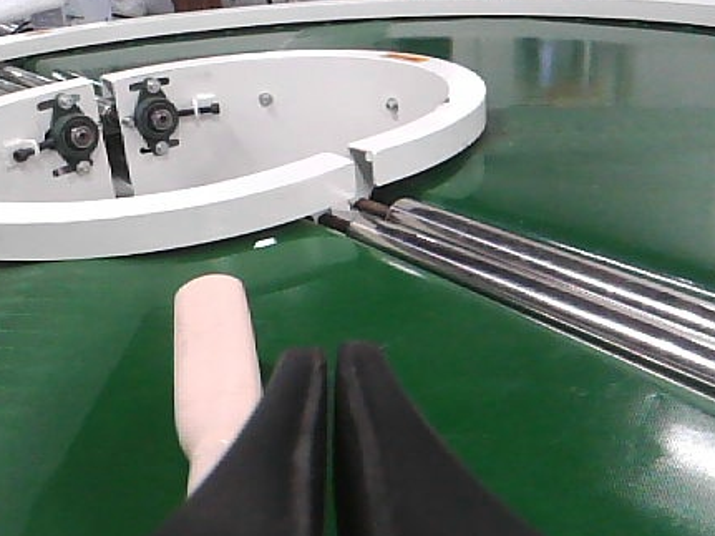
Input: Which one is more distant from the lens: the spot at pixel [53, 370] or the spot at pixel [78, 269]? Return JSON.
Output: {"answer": "spot at pixel [78, 269]"}
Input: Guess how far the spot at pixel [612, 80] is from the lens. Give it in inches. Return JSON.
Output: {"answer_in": 39.5}
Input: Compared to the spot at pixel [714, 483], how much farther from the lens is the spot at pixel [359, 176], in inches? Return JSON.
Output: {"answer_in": 12.8}
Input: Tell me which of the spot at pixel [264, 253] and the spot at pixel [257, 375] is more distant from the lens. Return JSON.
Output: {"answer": "spot at pixel [264, 253]"}
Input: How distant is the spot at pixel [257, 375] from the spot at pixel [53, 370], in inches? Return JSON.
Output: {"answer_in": 7.0}
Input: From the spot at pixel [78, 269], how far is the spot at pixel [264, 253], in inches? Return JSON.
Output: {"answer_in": 5.4}
